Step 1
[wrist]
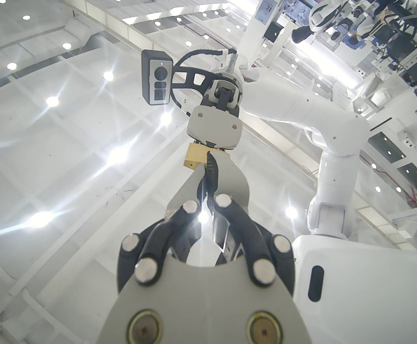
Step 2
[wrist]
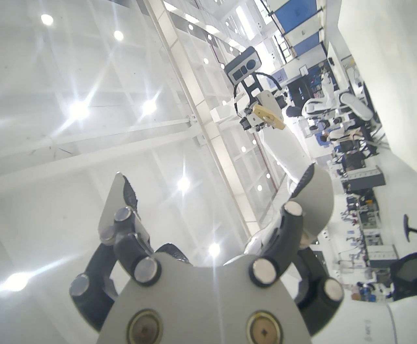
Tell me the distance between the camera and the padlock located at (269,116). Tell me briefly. Maybe 0.8 feet.
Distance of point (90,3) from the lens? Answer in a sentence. I'd estimate 11.2 feet.
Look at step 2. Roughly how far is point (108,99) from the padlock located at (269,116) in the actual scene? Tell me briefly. Approximately 14.8 feet.
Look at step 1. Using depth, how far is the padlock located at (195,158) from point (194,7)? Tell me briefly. ~23.5 feet
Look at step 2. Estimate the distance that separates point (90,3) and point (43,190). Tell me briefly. Estimated: 15.0 feet.
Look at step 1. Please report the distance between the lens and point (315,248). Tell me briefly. Estimated at 1.2 feet.
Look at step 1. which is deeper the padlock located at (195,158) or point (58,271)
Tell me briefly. Farther: point (58,271)
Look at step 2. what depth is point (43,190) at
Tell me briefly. Maybe 9.5 feet.
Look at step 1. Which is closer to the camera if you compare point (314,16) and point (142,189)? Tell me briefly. Point (314,16), by the look of it.
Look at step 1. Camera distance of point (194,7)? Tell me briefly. 16.2 feet, roughly.
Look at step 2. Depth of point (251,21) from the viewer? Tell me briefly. Maybe 18.0 feet.
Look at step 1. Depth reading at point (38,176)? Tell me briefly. 9.5 feet.
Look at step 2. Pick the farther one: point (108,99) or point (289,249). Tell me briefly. Looks like point (108,99).
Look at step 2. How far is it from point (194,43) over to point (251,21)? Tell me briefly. About 7.8 feet.
